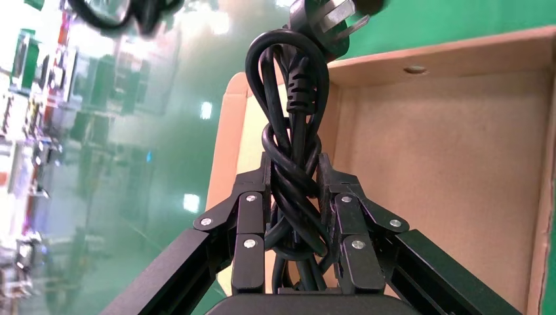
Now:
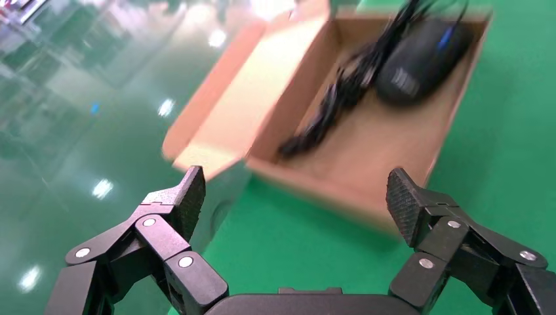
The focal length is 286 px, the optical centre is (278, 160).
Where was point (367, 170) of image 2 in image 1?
hidden
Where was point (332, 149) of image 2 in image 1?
hidden
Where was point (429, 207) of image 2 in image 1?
on the gripper
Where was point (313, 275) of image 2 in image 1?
out of view
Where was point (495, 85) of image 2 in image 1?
out of view
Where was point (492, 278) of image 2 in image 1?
on the gripper
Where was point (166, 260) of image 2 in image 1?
on the gripper
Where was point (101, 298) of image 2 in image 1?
on the gripper
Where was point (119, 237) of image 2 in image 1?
on the gripper
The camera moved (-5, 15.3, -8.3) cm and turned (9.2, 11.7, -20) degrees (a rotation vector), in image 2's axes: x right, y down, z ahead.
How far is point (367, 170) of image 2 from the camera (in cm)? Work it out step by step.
Match in image 1: hidden, so can't triangulate
Depth ≈ 31.5 cm
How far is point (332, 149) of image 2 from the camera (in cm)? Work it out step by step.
Match in image 1: hidden, so can't triangulate
Depth ≈ 34.4 cm
